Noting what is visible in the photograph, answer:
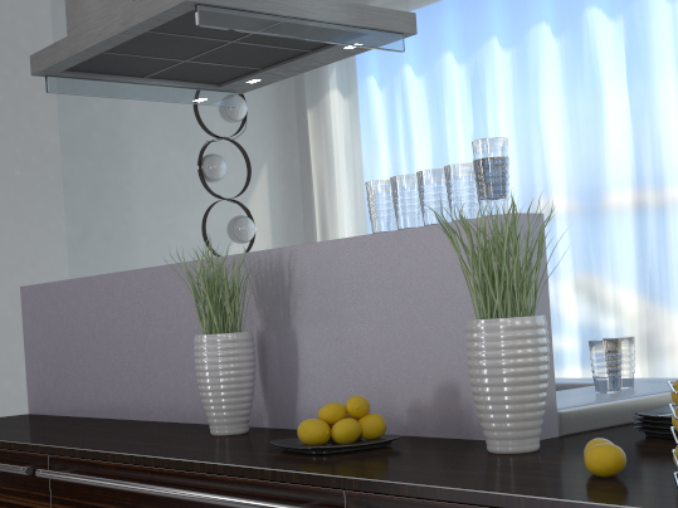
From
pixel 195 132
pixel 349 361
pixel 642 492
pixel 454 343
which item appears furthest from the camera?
pixel 195 132

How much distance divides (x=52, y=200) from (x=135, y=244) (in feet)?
4.26

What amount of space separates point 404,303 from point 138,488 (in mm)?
687

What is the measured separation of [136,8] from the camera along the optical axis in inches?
131

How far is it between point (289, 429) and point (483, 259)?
887 millimetres

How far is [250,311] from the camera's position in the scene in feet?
9.29

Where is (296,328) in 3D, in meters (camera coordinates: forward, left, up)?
(2.69, 0.10, -0.18)

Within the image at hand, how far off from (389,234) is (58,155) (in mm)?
3240

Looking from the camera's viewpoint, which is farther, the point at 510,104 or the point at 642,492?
the point at 510,104

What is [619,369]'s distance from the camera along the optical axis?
251cm

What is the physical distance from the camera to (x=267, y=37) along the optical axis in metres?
3.66

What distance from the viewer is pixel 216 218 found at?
695cm

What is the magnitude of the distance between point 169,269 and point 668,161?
3.02m

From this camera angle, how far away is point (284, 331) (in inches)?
107

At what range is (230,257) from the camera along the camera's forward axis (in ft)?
9.49

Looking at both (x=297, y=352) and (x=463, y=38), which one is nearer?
(x=297, y=352)

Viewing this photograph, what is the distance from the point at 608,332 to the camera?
557cm

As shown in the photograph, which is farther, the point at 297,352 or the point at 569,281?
the point at 569,281

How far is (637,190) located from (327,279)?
3.16 meters

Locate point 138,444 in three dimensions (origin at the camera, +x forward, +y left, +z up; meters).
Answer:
(2.57, 0.47, -0.45)

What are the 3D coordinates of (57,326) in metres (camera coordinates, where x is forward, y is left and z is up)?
(3.63, 0.93, -0.24)

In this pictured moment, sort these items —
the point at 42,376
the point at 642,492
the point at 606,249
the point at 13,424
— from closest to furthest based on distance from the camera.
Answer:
the point at 642,492 → the point at 13,424 → the point at 42,376 → the point at 606,249

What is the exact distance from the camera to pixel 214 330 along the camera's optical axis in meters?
2.66
